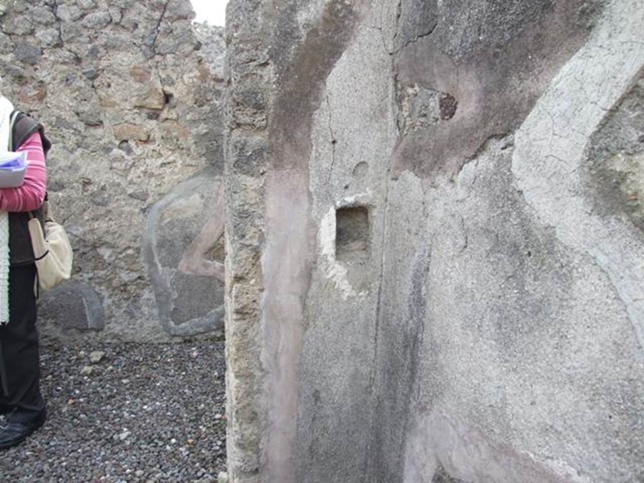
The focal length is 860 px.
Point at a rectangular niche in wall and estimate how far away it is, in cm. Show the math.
Pixel: (352, 233)
Endpoints: (350, 261), (353, 206)
Apparent size = sqrt((353 - 350)^2 + (261 - 206)^2) = 55 px
Real size: about 17.5 cm
Distance = focal length * real size / apparent size = 860 * 17.5 / 55 = 273.6 cm
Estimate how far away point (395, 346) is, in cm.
269.4
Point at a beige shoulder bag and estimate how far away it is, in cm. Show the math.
Pixel: (50, 250)
Endpoints: (44, 202), (56, 285)
Apparent size = sqrt((56 - 44)^2 + (285 - 202)^2) = 84 px
Real size: about 33.8 cm
Distance = focal length * real size / apparent size = 860 * 33.8 / 84 = 346.0 cm
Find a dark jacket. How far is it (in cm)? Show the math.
Pixel: (17, 218)
Endpoints: (21, 265), (28, 115)
Apparent size = sqrt((28 - 21)^2 + (265 - 115)^2) = 150 px
Real size: about 58.6 cm
Distance = focal length * real size / apparent size = 860 * 58.6 / 150 = 336.0 cm
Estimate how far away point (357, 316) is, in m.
2.75
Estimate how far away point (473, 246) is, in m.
2.36
